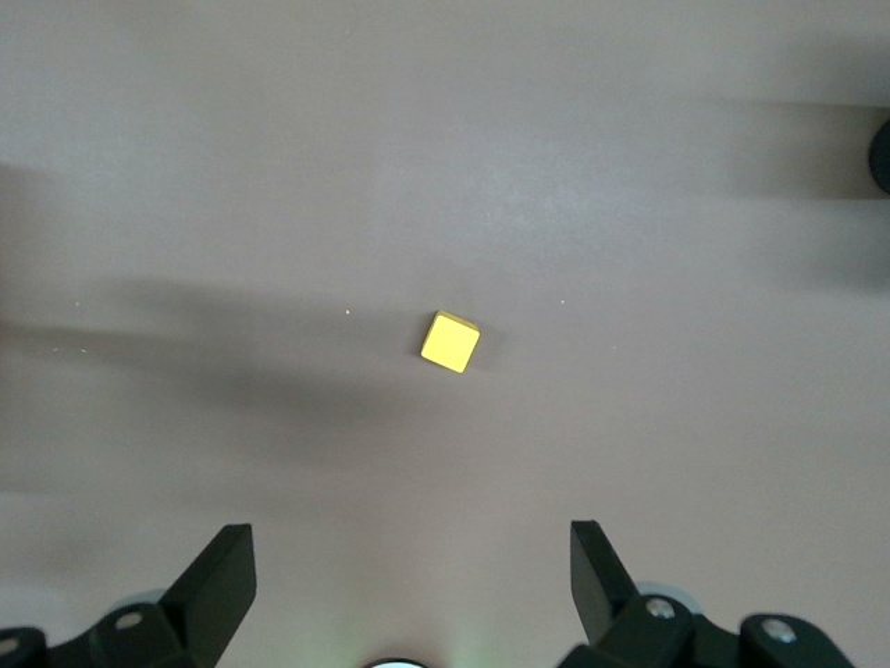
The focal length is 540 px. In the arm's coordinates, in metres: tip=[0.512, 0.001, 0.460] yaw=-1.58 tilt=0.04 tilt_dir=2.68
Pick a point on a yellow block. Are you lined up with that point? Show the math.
Yellow block: at (452, 337)
Spot straight below the gripper: (442, 332)
Error right in the picture ≈ 0.011 m
Error up in the picture ≈ -0.006 m
Picture right, in the arm's axes = (cos(yaw), sin(yaw)) = (cos(-1.58), sin(-1.58)) = (-0.009, -1.000)
Picture up, in the arm's axes = (-sin(yaw), cos(yaw)) = (1.000, -0.009)
Move = error right · picture right + error up · picture up = 0.011 · (-0.009, -1.000) + (-0.006) · (1.000, -0.009) = (-0.006, -0.011) m
New position = tip + move = (0.512, 0.001) + (-0.006, -0.011) = (0.506, -0.010) m
Length of the move = √((-0.006)² + (-0.011)²) = 0.013 m
Lined up (within 0.02 m)? 0.013 < 0.02, so yes
